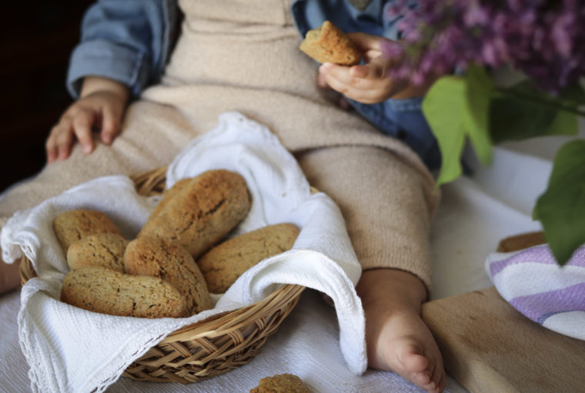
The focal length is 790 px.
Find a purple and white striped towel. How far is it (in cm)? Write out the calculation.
Location: (543, 287)
Edge pixels: (490, 254), (584, 314)
Size in pixels = √((584 - 490)² + (314 - 254)²) = 112 px
Physical size ≈ 8.9 cm
Depth = focal length × physical size / size in pixels = 790 × 8.9 / 112 = 62.8 cm
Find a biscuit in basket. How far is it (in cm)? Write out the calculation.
Location: (121, 293)
Edge pixels: (64, 284), (185, 304)
Size in pixels = √((185 - 64)² + (304 - 284)²) = 123 px
Physical size ≈ 9.1 cm
Depth = focal length × physical size / size in pixels = 790 × 9.1 / 123 = 58.4 cm
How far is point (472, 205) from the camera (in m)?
0.879
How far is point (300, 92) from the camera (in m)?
0.829
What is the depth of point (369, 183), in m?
0.747
